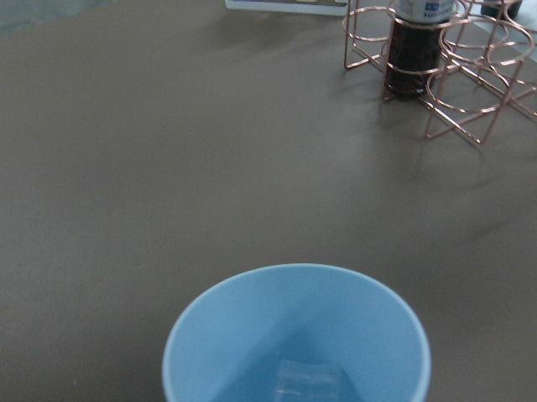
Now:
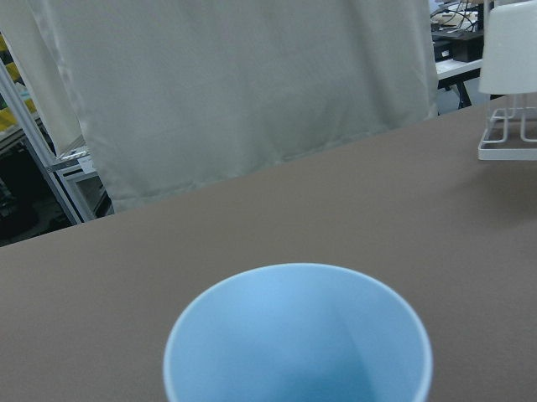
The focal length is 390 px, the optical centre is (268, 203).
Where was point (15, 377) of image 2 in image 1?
out of view
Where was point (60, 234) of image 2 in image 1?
out of view
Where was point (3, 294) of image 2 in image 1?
out of view
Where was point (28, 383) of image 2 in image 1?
out of view
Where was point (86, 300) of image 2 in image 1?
out of view
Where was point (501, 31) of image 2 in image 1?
out of view
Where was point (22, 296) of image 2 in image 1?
out of view
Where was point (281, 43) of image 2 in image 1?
out of view
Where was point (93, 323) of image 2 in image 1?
out of view
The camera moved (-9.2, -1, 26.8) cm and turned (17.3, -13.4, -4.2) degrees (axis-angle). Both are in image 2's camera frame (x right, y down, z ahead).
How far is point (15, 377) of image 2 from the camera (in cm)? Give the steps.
Match in image 1: out of view, so can't triangulate
Depth ≈ 33.0 cm
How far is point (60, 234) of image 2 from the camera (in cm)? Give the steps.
Match in image 1: out of view, so can't triangulate
Depth ≈ 53.8 cm
